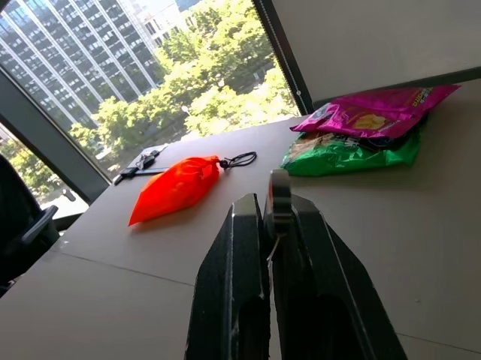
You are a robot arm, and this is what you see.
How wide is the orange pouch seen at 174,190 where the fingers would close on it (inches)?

3.0 inches

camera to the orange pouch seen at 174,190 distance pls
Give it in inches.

21.1 inches

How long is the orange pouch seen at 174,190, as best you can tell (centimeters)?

18.5 centimeters

